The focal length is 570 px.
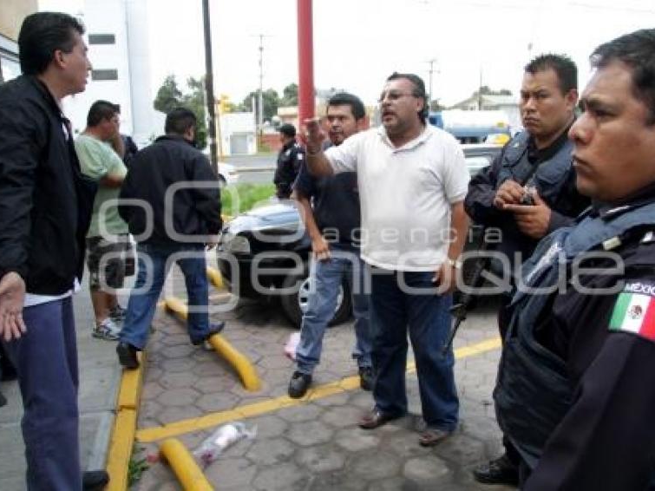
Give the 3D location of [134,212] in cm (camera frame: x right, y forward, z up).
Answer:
(-138, 410, 24)

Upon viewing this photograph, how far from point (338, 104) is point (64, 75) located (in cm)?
207

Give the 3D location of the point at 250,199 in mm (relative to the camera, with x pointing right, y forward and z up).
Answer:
(-1599, 11824, 946)

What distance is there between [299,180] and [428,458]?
6.36ft

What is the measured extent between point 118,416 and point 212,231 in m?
1.50

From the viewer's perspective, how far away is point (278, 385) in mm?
4031

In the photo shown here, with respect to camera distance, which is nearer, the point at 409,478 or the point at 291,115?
the point at 409,478

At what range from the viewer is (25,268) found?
198 cm

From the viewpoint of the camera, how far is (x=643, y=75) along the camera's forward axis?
1.04 metres

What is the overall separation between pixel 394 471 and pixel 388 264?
3.55 feet

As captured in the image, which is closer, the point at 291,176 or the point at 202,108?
the point at 291,176

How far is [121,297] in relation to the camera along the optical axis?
566cm

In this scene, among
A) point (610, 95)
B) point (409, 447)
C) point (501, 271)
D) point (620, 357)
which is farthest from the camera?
point (409, 447)

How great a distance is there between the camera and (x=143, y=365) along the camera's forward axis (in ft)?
13.9

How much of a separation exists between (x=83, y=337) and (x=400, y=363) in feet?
8.89

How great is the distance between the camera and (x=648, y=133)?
1.04m

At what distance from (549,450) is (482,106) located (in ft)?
199

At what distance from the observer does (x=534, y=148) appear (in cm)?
256

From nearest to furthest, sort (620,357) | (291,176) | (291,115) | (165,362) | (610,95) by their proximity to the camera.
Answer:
(620,357) < (610,95) < (165,362) < (291,176) < (291,115)

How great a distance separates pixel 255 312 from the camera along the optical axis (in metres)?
5.57

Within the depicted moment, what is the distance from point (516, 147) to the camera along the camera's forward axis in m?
2.68

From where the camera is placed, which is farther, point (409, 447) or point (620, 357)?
point (409, 447)

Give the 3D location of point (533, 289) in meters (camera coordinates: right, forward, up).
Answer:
(0.46, 1.25, -0.10)
